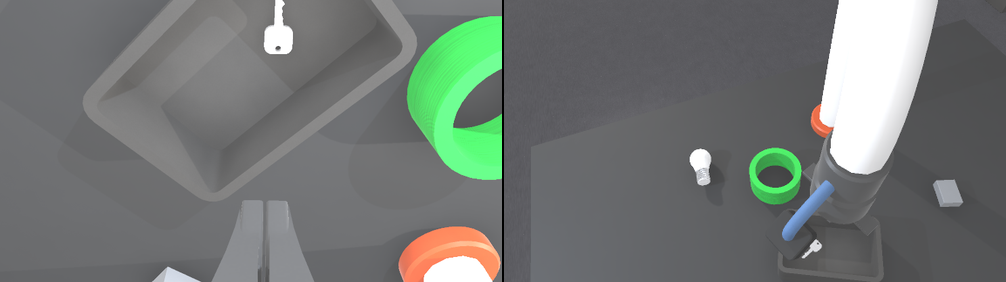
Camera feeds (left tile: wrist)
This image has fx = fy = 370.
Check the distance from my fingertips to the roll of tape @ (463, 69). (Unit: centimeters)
17.1 centimeters.
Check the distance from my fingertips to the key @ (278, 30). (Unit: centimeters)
16.2 centimeters.
